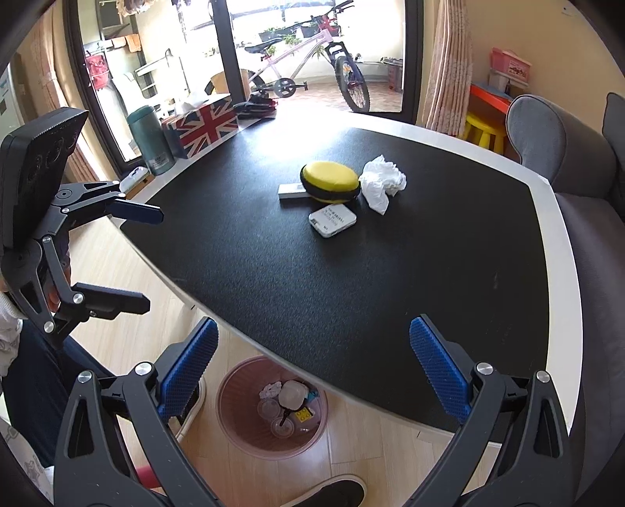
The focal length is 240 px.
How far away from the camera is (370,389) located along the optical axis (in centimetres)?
16.5

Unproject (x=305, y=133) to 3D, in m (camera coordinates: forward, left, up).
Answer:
(0.452, 0.014, 0.246)

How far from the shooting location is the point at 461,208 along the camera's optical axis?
0.922ft

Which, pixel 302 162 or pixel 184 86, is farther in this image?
pixel 184 86

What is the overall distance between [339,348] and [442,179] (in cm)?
29.7

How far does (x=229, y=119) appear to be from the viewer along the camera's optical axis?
0.490m

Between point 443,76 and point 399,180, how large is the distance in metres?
1.143

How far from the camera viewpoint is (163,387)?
0.060 m

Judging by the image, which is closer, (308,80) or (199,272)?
(199,272)

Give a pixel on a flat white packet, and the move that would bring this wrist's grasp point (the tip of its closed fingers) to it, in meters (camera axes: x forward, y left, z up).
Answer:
(332, 220), offset (0.142, -0.022, 0.073)

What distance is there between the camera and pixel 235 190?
344mm

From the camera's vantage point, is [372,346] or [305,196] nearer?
[372,346]

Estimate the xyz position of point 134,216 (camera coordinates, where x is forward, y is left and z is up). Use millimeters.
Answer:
(173, 162, 33)

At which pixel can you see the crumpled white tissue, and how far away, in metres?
[382,184], 0.274 metres

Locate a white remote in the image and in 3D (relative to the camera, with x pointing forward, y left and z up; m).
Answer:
(292,191), at (0.311, 0.026, 0.081)

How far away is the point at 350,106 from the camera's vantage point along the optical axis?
137.2 cm

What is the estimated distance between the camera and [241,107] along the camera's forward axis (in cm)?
53.1

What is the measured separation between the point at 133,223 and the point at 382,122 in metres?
0.546

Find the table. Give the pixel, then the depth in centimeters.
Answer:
(508, 296), 19.4 centimeters

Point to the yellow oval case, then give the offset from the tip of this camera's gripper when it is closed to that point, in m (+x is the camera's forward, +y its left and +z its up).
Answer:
(330,180), offset (0.144, -0.020, 0.121)

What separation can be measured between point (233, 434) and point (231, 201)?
411 millimetres

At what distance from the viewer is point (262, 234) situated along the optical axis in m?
0.280
